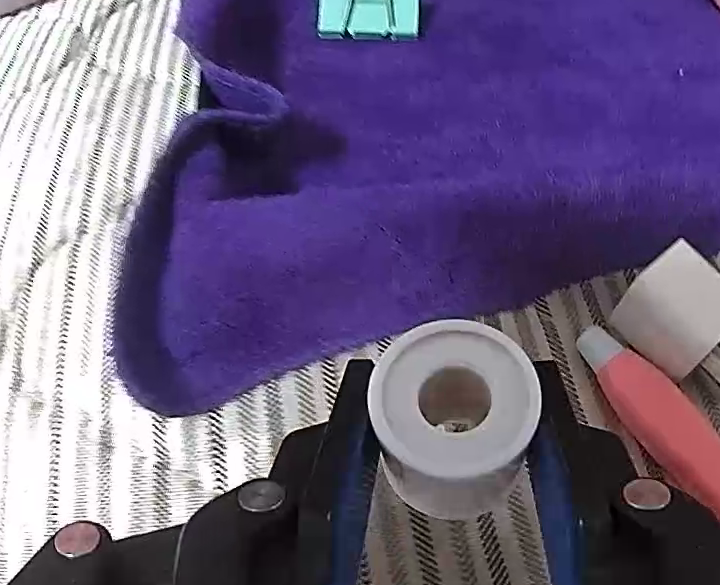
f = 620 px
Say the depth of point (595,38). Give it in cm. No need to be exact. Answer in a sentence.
Point (595,38) sits about 24 centimeters away.
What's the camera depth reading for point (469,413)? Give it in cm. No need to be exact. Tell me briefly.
Somewhere near 11 centimeters.
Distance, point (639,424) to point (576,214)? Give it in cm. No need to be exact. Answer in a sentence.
It's about 6 centimeters.
